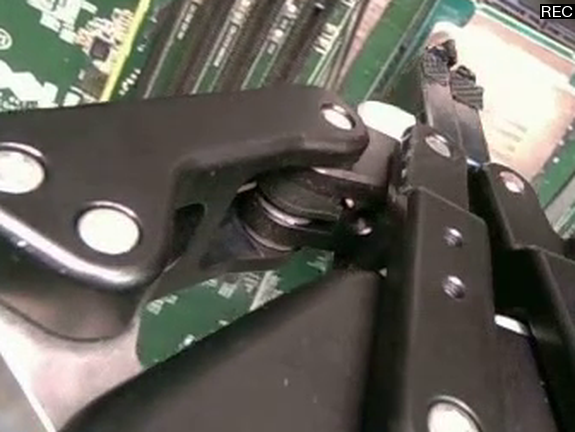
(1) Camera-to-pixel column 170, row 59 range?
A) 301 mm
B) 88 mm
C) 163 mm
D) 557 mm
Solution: C
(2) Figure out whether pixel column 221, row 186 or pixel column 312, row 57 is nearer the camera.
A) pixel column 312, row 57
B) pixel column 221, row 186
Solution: B
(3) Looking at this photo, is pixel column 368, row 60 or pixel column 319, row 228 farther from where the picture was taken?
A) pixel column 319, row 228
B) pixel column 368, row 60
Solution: B
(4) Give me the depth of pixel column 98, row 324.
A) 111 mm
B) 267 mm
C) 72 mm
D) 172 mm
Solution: C
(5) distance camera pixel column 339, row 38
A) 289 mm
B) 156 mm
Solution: B
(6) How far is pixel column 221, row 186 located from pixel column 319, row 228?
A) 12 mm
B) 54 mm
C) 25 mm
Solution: C
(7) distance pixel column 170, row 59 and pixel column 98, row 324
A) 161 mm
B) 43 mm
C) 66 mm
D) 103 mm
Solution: D
